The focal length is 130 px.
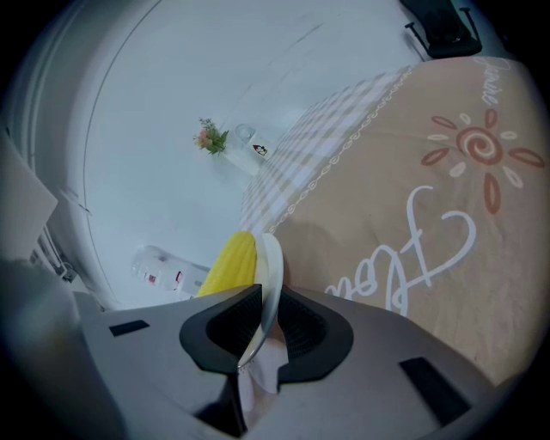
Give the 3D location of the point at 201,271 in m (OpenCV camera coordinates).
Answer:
(-0.687, 0.495, 1.114)

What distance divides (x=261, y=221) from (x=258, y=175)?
404mm

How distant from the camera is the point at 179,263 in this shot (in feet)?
3.331

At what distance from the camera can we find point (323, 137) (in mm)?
253

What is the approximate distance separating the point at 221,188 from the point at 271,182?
1.604ft

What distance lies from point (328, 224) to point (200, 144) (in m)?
0.681

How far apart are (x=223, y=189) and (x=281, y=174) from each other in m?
0.539

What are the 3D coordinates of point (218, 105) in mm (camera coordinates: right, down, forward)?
(-281, -603, 513)

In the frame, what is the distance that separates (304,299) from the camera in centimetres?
7.7

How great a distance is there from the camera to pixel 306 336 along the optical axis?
65 mm

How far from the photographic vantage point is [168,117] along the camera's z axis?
483mm

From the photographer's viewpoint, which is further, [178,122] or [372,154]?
[178,122]

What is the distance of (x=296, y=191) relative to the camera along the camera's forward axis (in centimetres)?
24.8

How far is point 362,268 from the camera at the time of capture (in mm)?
94

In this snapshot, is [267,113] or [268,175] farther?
[267,113]

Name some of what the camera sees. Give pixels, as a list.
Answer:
- corn (227, 264)

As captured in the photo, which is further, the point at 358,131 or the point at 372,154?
the point at 358,131

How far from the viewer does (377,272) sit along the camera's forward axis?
0.081m
